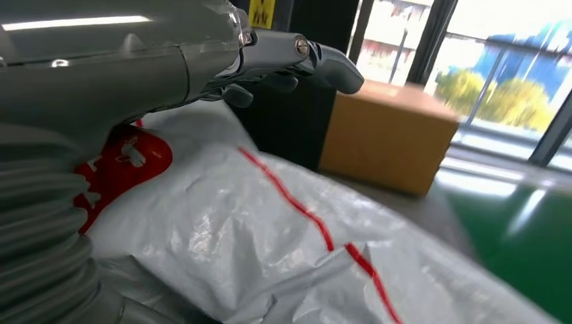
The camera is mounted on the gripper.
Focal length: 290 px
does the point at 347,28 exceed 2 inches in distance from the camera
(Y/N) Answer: Y.
